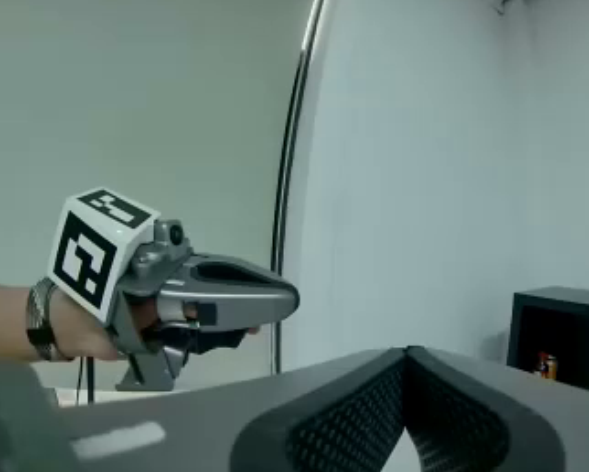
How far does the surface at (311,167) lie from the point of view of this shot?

Depth: 88.1 cm.

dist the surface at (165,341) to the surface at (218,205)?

About 75.2 cm apart.

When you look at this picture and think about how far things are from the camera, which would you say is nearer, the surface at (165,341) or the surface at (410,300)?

That's the surface at (165,341).

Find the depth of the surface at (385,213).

92.5 cm from the camera.

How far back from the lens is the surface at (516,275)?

99.4 cm.

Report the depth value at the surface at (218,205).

Depth: 97.5 cm.

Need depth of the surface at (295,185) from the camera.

93.9 cm from the camera.

